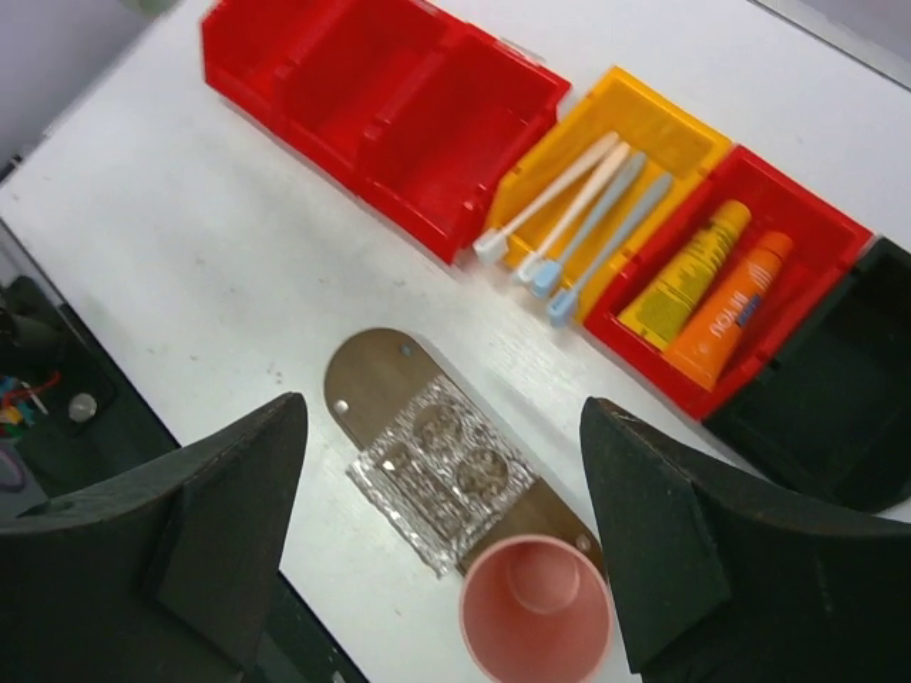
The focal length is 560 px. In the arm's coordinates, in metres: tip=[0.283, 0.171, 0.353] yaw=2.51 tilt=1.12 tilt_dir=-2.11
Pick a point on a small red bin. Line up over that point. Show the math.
Small red bin: pixel (819, 214)
Spot straight below the gripper: (514, 454)
Offset right in the image ≈ 0.231 m
Offset up in the image ≈ 0.176 m
Image right, in the arm's axes = (cos(yaw), sin(yaw)) = (cos(2.51), sin(2.51)) = (-0.807, 0.590)
Image up, in the arm's axes = (-sin(yaw), cos(yaw)) = (-0.590, -0.807)
Move = offset right × image right + offset up × image up = 0.231 × (-0.807, 0.590) + 0.176 × (-0.590, -0.807) = (-0.290, -0.006) m
Goal = tip + move = (0.283, 0.171) + (-0.290, -0.006) = (-0.007, 0.165) m
Distance to move = √((-0.290)² + (-0.006)²) = 0.290 m
Already lined up (within 0.02 m)? 0.290 ≥ 0.02, so no
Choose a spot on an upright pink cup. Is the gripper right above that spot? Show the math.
Upright pink cup: pixel (537, 605)
Spot straight below the gripper: (514, 454)
Offset right in the image ≈ 0.011 m
Offset up in the image ≈ -0.103 m
Image right, in the arm's axes = (cos(yaw), sin(yaw)) = (cos(2.51), sin(2.51)) = (-0.807, 0.590)
Image up, in the arm's axes = (-sin(yaw), cos(yaw)) = (-0.590, -0.807)
Move = offset right × image right + offset up × image up = 0.011 × (-0.807, 0.590) + (-0.103) × (-0.590, -0.807) = (0.052, 0.090) m
Goal = tip + move = (0.283, 0.171) + (0.052, 0.090) = (0.335, 0.261) m
Distance to move = √(0.052² + 0.090²) = 0.104 m
Lined up (within 0.02 m)? 0.104 ≥ 0.02, so no
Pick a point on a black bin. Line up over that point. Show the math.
Black bin: pixel (826, 386)
Spot straight below the gripper: (514, 454)
Offset right in the image ≈ 0.248 m
Offset up in the image ≈ 0.057 m
Image right, in the arm's axes = (cos(yaw), sin(yaw)) = (cos(2.51), sin(2.51)) = (-0.807, 0.590)
Image up, in the arm's axes = (-sin(yaw), cos(yaw)) = (-0.590, -0.807)
Move = offset right × image right + offset up × image up = 0.248 × (-0.807, 0.590) + 0.057 × (-0.590, -0.807) = (-0.234, 0.100) m
Goal = tip + move = (0.283, 0.171) + (-0.234, 0.100) = (0.049, 0.271) m
Distance to move = √((-0.234)² + 0.100²) = 0.254 m
Already lined up (within 0.02 m)? 0.254 ≥ 0.02, so no
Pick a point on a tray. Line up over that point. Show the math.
Tray: pixel (373, 373)
Spot straight below the gripper: (514, 454)
Offset right in the image ≈ -0.130 m
Offset up in the image ≈ 0.076 m
Image right, in the arm's axes = (cos(yaw), sin(yaw)) = (cos(2.51), sin(2.51)) = (-0.807, 0.590)
Image up, in the arm's axes = (-sin(yaw), cos(yaw)) = (-0.590, -0.807)
Move = offset right × image right + offset up × image up = -0.130 × (-0.807, 0.590) + 0.076 × (-0.590, -0.807) = (0.060, -0.138) m
Goal = tip + move = (0.283, 0.171) + (0.060, -0.138) = (0.343, 0.033) m
Distance to move = √(0.060² + (-0.138)²) = 0.150 m
Already lined up (within 0.02 m)? 0.150 ≥ 0.02, so no
